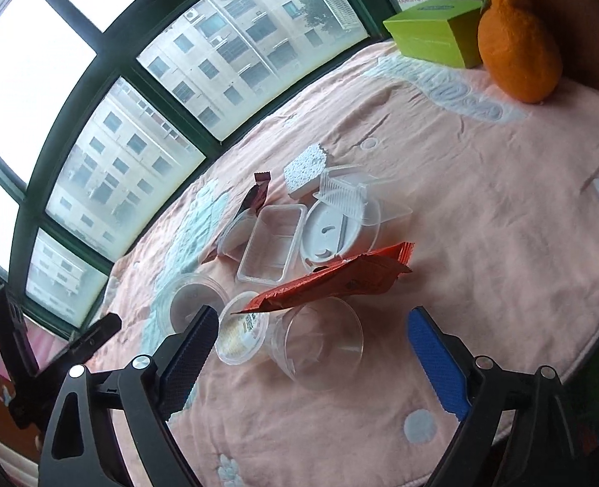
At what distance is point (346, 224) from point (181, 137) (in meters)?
0.63

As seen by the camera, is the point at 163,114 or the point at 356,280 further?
the point at 163,114

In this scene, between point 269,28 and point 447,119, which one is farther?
point 269,28

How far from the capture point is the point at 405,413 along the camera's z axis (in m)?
0.13

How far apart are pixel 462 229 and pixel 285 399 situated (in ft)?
0.64

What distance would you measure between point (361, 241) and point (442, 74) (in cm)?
31.6

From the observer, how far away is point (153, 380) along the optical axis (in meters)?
0.07

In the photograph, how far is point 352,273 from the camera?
0.13m

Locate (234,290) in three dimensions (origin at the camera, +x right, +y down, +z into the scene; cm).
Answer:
(-8.0, 5.7, 30.4)

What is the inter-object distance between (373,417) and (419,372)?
1.70 inches

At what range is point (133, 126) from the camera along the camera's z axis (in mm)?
556

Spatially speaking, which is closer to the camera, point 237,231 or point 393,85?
point 237,231

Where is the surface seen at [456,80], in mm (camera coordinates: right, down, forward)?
(219, -231, 258)

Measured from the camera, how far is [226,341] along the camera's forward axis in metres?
0.22

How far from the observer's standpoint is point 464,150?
0.662 feet

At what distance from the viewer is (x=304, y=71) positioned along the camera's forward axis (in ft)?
2.00

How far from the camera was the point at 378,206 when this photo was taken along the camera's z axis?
20.2cm
